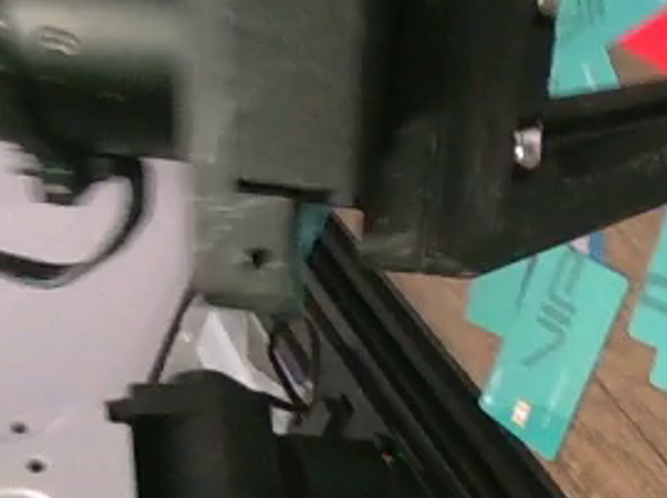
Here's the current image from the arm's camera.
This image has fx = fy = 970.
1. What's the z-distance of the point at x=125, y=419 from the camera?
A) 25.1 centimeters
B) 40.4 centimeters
B) 40.4 centimeters
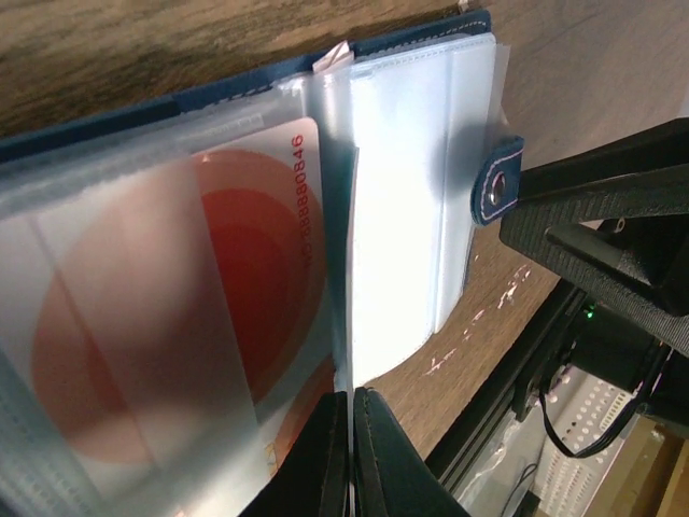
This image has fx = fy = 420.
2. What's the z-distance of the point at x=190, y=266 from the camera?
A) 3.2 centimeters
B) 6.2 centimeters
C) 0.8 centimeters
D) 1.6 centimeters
B) 6.2 centimeters
